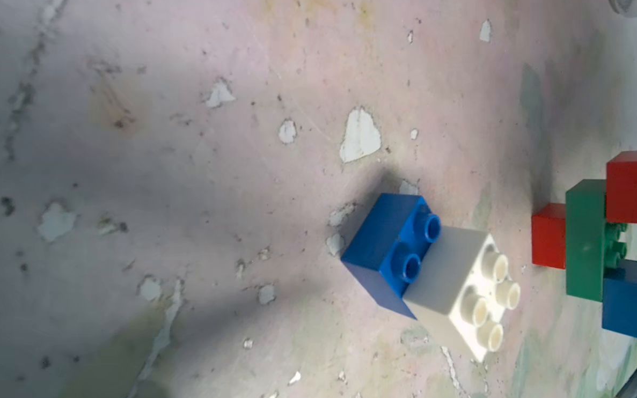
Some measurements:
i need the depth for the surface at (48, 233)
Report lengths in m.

0.079 metres.

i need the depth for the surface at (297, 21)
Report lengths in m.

0.111 metres.

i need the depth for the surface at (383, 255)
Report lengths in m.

0.118 metres.

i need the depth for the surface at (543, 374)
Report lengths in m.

0.263 metres.

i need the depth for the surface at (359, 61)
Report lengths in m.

0.127 metres.

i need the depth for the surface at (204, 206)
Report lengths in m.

0.098 metres.

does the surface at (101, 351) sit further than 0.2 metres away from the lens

No.

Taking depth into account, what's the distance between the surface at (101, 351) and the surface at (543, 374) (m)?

0.297 metres.

